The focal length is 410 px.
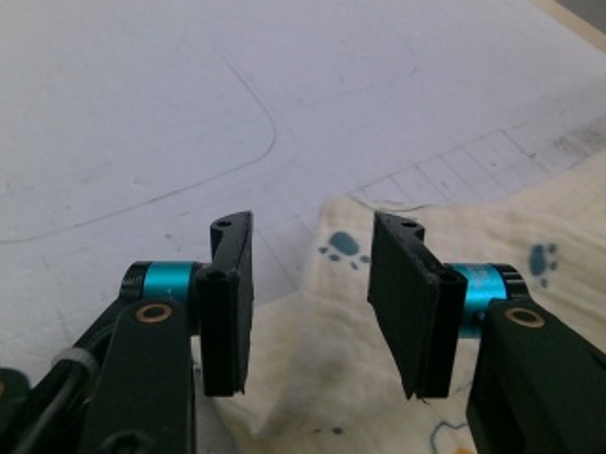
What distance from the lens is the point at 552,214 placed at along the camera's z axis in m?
0.216

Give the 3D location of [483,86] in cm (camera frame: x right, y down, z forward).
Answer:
(12.2, -9.6, 28.8)

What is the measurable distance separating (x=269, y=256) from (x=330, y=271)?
2.5 centimetres

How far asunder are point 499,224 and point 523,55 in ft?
0.655

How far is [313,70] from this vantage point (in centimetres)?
24.5

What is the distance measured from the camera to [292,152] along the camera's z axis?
201 millimetres

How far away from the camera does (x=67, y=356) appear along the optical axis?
6.1 cm

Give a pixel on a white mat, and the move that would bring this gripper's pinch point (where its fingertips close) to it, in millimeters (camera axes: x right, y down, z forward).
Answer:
(78,104), offset (-105, -64, 68)

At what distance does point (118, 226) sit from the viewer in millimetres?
153

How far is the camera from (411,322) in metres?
0.082

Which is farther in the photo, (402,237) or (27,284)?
(27,284)

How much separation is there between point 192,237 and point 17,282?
0.061 metres

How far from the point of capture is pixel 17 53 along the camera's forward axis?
0.621 feet

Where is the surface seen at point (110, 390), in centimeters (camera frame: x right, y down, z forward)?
(-2.5, 2.1, 5.1)

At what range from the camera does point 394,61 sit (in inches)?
10.84

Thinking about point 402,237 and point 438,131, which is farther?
point 438,131

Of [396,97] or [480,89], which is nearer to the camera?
[396,97]

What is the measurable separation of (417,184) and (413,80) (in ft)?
0.303

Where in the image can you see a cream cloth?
[591, 235]
